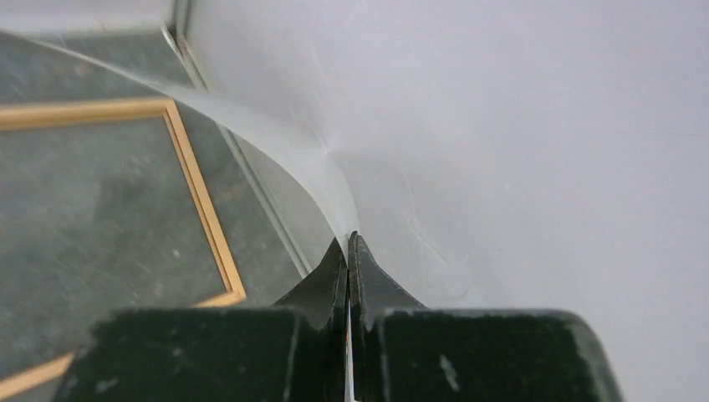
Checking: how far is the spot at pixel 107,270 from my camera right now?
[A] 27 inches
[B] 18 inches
[B] 18 inches

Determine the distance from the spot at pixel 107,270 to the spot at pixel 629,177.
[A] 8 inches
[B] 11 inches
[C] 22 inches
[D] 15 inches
[C] 22 inches

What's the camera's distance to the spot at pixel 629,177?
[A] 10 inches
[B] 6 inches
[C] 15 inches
[A] 10 inches

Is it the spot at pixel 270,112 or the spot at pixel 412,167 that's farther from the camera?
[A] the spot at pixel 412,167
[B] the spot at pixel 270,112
[B] the spot at pixel 270,112

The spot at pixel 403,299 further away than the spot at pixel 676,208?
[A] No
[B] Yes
[A] No

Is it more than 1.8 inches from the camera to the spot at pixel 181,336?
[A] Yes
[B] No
[B] No

